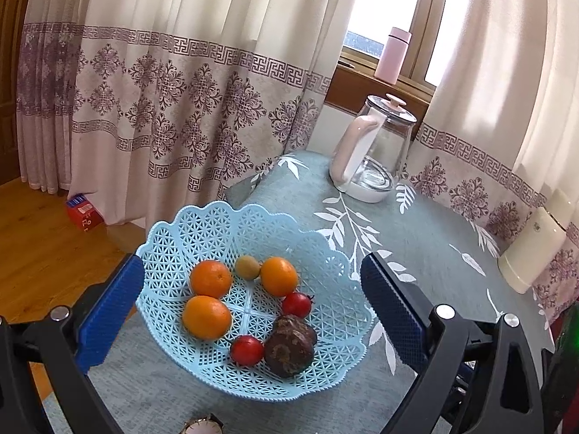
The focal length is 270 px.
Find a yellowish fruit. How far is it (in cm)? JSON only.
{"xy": [247, 264], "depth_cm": 27.6}
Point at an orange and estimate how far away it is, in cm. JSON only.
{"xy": [205, 315], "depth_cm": 19.6}
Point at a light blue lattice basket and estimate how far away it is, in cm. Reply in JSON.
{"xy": [220, 232], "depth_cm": 29.7}
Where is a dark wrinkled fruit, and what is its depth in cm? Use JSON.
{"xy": [291, 343], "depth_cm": 17.8}
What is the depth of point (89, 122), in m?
0.987
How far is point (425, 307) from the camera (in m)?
0.068
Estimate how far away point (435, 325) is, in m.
0.059
